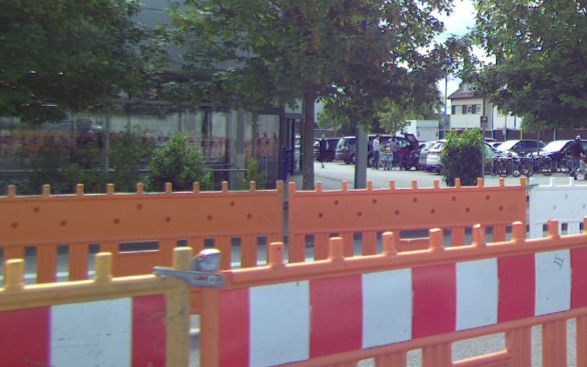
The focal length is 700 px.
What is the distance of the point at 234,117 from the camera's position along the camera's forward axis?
21.0 m

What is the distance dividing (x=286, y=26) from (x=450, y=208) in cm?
818

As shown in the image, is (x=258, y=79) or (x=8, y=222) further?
(x=258, y=79)

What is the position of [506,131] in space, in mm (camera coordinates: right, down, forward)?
(19640, -4478, 63266)

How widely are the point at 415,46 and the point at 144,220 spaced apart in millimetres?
8981

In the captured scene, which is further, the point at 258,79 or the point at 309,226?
the point at 258,79

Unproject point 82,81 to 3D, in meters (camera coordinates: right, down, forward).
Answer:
(-3.84, -1.88, 14.41)

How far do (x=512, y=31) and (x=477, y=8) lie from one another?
1125 mm

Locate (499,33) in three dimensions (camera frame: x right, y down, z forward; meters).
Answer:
(5.13, -3.62, 17.01)

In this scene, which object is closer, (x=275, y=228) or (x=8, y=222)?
(x=8, y=222)

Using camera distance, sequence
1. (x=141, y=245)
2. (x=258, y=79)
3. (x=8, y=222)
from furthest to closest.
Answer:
(x=258, y=79)
(x=141, y=245)
(x=8, y=222)

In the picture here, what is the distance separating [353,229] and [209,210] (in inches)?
45.7

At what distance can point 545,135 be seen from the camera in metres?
57.4

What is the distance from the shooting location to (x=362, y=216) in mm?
5961

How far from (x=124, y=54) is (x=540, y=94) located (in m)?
8.39

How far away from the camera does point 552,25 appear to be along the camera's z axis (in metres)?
14.4

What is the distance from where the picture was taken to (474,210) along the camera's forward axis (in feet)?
20.1

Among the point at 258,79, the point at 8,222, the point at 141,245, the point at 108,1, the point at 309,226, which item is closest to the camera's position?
the point at 8,222

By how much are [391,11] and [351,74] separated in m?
2.19

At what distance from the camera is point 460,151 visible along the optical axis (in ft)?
60.1

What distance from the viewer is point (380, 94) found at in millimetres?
16258

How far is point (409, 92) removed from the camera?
13.0 meters

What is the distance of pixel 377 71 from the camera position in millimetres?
12690
